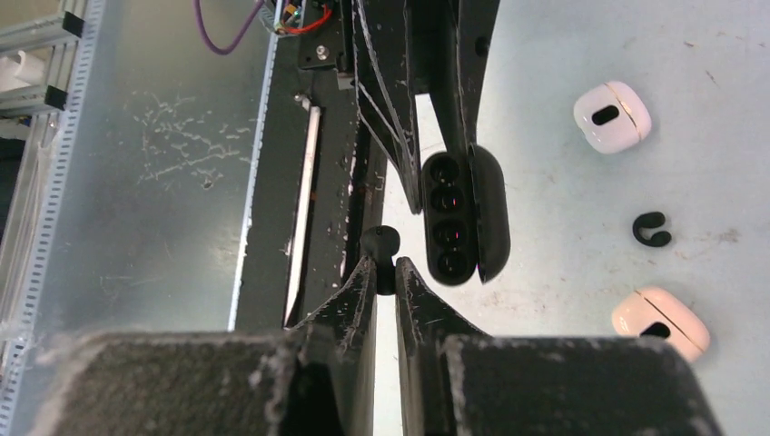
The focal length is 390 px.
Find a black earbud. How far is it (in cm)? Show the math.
Position in the image: (650, 220)
Endpoints: (645, 213), (656, 247)
Apparent size = √((656 - 645)² + (247 - 213)²) = 36 px
Real size ≈ 2.5 cm
Depth = focal length × real size / apparent size = 390 × 2.5 / 36 = 27.1 cm
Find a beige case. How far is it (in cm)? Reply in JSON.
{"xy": [650, 306], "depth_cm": 26.4}
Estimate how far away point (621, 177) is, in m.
0.304
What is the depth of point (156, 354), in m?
0.034
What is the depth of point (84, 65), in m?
0.595
